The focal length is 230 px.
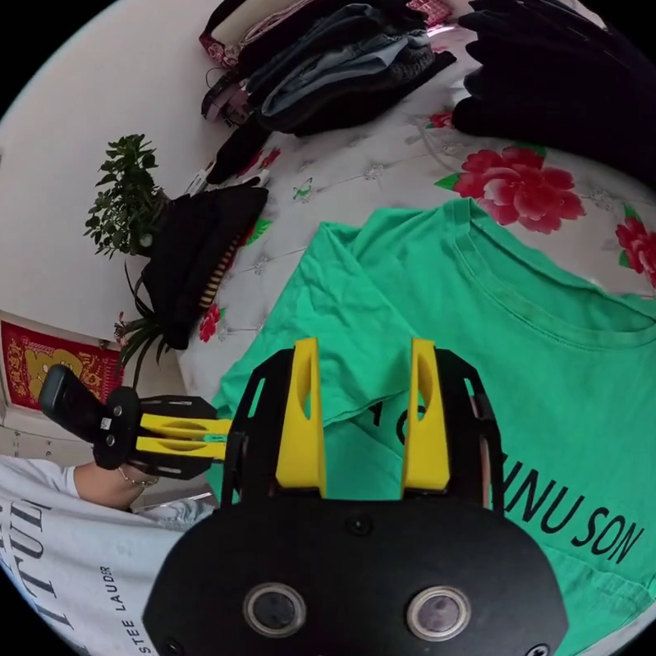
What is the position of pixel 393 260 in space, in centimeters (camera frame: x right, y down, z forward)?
(6.7, -7.0, 22.7)

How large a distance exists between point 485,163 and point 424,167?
3.17 inches

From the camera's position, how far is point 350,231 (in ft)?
0.889

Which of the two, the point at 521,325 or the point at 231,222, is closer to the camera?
the point at 521,325

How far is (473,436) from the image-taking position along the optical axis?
6.1 centimetres

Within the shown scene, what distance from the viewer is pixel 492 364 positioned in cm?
14.7

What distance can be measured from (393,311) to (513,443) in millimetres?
151

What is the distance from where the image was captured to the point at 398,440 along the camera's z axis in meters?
0.177

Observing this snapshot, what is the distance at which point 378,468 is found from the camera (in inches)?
6.98

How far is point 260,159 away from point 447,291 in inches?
29.09

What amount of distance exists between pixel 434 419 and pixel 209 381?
0.433 metres

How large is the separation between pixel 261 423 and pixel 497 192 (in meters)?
0.291

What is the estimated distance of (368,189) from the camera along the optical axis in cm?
29.2

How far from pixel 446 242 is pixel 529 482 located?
8.68 inches

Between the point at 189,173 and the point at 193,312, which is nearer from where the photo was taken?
the point at 193,312

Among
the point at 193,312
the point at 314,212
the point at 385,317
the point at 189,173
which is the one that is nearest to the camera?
the point at 385,317

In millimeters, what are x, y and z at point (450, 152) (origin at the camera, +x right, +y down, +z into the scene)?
(154, -238, 229)

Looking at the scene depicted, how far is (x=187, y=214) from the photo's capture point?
455 mm

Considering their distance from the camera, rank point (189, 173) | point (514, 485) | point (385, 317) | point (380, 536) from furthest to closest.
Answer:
point (189, 173), point (385, 317), point (514, 485), point (380, 536)

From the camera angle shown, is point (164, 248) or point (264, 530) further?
point (164, 248)

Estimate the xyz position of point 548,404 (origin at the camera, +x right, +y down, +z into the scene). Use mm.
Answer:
(159, 53, 112)

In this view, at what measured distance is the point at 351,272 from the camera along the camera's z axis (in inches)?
9.71

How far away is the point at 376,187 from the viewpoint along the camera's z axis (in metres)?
0.284
